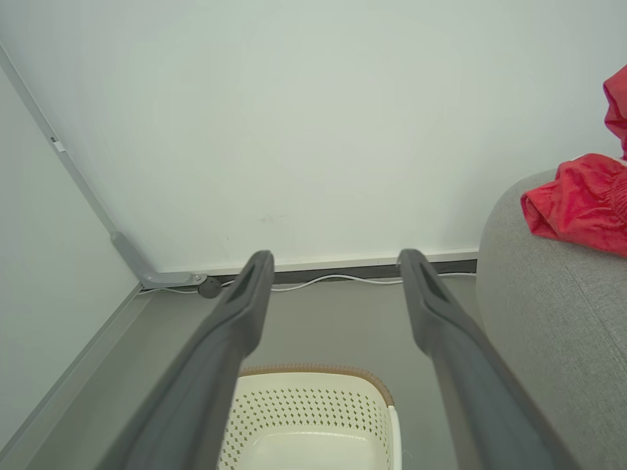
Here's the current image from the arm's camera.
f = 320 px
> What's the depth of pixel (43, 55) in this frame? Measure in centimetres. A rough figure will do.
59 centimetres
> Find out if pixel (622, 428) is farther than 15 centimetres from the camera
yes
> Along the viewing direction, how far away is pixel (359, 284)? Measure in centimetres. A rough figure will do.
75 centimetres
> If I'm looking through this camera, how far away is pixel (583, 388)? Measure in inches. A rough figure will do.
9 inches
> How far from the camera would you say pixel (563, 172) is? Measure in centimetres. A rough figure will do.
29 centimetres
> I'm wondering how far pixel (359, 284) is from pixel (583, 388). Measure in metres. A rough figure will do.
0.53 metres
